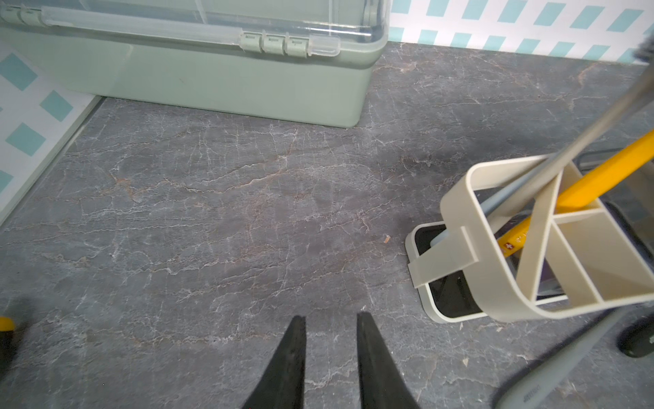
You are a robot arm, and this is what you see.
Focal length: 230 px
Could you estimate how far the yellow toothbrush at 582,195 is from the camera (cm)? Leave out the unit.
13.4
I need to line up with the yellow toothbrush at 582,195. How far sideways (cm)? Leave out the unit. Count right as positive.
+14.8
In the gripper frame, how far must I translate up or down so I'm aligned with the yellow toothbrush at 582,195 (cm)? Leave out the unit. Use signs: + is down.
-2.9
